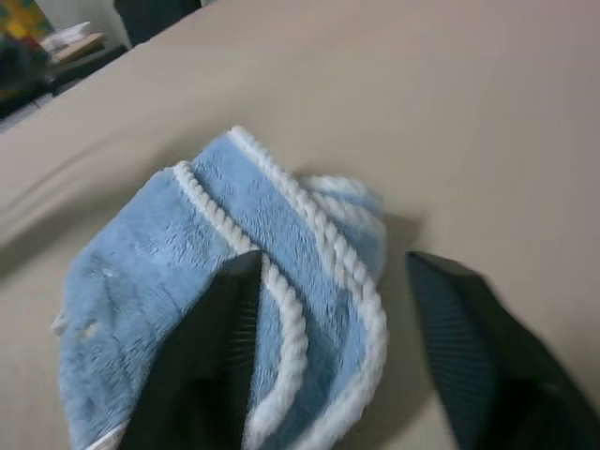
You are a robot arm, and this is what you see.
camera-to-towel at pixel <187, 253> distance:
172 mm
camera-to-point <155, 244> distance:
183 mm
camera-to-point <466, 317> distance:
70 mm
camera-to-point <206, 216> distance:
177 mm
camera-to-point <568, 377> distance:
63 mm
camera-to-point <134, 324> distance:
160 mm
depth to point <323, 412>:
117 mm
